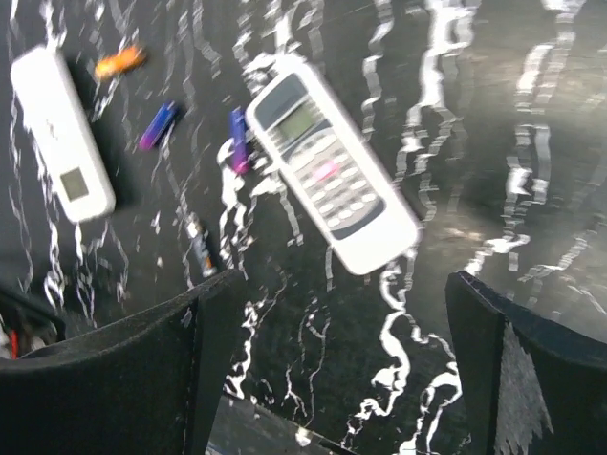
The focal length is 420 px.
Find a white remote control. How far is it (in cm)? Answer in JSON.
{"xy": [55, 120], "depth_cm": 32.3}
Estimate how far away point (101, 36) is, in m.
0.313
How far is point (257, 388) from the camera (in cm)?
34.7
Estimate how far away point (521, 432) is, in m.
0.080
